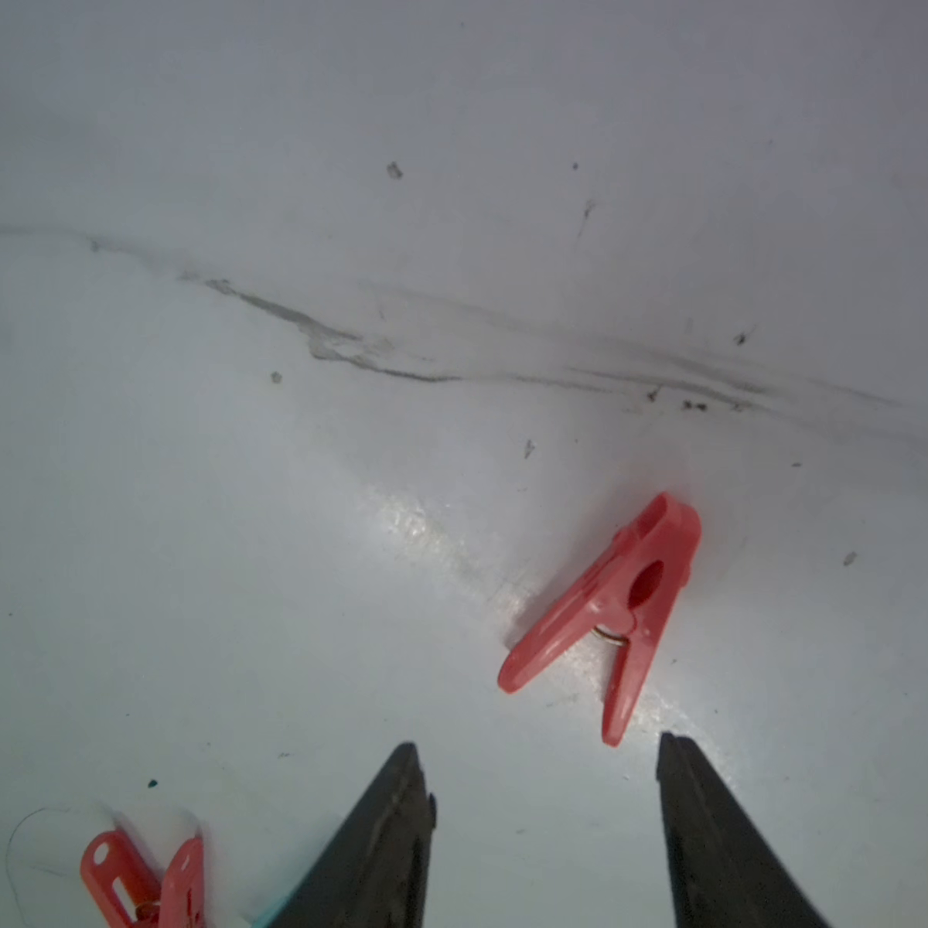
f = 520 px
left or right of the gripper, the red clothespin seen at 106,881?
left
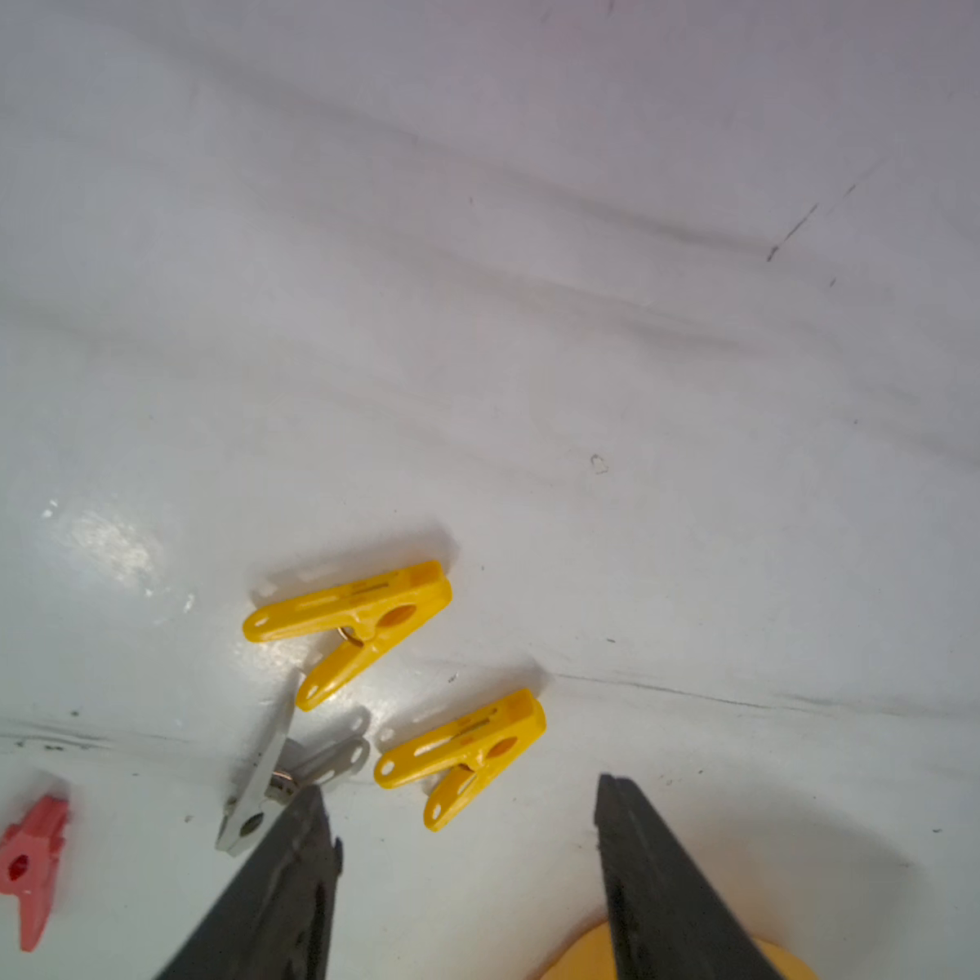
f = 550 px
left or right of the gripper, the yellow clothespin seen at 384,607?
left
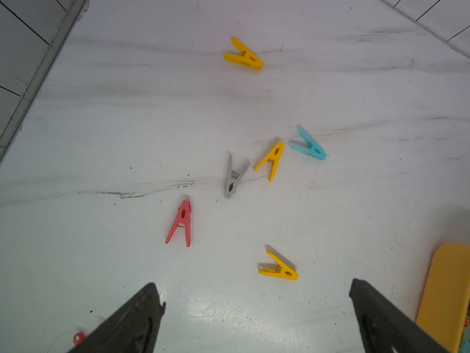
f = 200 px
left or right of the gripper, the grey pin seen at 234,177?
left
